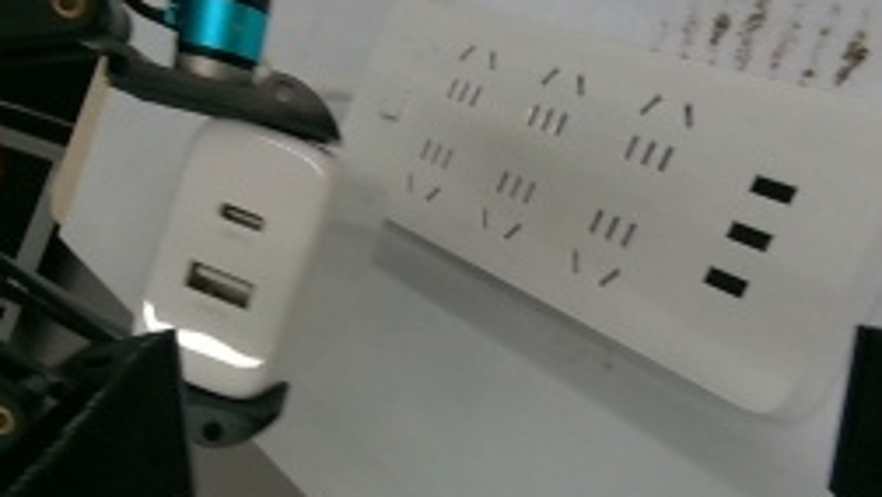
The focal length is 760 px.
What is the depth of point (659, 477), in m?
0.243
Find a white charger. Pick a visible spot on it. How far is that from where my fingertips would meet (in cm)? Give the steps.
Where the fingertips would meet: pixel (489, 362), depth ≈ 11.2 cm
White charger: pixel (236, 250), depth ≈ 13.1 cm
Ahead = object depth - fingertip depth = 13.1 - 11.2 = 1.9 cm
Right of the fingertips ≈ -4.2 cm
Down from the fingertips ≈ -1.8 cm
Total distance = √(ahead² + right² + down²) = √(1.9² + (-4.2)² + (-1.8)²) = 4.9 cm
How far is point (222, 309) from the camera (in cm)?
13.3
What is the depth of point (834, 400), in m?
0.214
